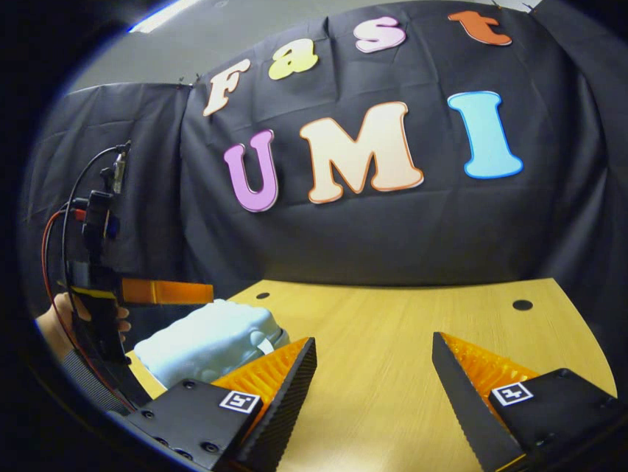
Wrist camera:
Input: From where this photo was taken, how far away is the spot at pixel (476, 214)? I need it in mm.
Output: 533 mm.
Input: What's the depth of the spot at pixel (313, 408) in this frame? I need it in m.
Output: 0.32 m.
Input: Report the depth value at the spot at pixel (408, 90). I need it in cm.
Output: 55 cm.
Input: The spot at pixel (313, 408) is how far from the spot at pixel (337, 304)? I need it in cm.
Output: 40 cm.
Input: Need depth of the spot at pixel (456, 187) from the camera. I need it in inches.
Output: 22 in.
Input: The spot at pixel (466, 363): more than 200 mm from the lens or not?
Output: No.
